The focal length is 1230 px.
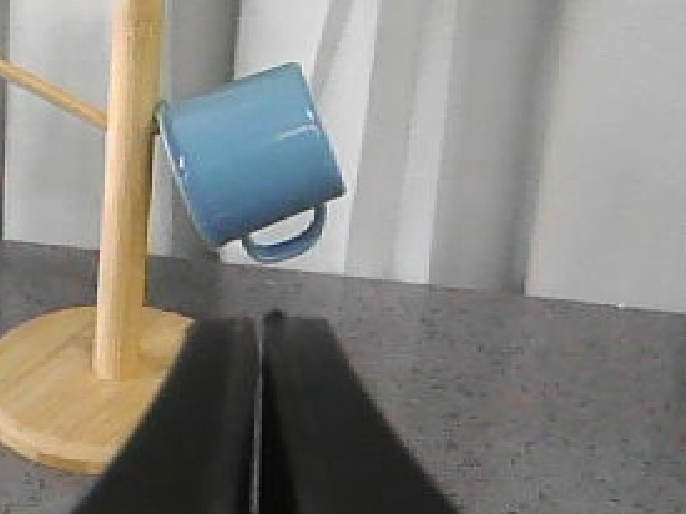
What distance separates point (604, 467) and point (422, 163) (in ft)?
0.663

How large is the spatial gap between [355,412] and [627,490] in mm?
512

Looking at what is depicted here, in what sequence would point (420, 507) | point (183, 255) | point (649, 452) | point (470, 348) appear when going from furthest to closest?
point (183, 255)
point (470, 348)
point (649, 452)
point (420, 507)

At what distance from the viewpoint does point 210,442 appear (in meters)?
0.094

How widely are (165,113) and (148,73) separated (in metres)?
0.020

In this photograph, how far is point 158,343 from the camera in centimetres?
62.4

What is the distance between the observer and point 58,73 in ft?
2.249

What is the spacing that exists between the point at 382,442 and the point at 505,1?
62.0 cm

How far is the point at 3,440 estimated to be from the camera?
0.555m

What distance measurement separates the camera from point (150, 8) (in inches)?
20.24

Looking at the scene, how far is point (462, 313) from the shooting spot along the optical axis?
2.354ft

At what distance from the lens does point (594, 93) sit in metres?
0.690

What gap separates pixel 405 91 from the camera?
694 mm

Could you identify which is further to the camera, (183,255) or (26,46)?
(183,255)

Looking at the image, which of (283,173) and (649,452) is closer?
(283,173)

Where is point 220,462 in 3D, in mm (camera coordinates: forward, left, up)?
(93, 9, -15)

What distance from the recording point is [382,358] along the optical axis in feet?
2.172

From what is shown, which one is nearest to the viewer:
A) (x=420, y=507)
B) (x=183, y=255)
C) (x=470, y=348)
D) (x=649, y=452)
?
(x=420, y=507)

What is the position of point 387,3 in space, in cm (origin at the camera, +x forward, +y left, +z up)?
(65.6, -2.5, 13.6)

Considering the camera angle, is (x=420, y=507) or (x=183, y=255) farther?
(x=183, y=255)

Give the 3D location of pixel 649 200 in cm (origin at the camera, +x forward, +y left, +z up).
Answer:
(71.6, -17.4, 3.3)

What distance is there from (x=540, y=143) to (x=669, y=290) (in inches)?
4.50

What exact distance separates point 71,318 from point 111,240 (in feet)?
0.282
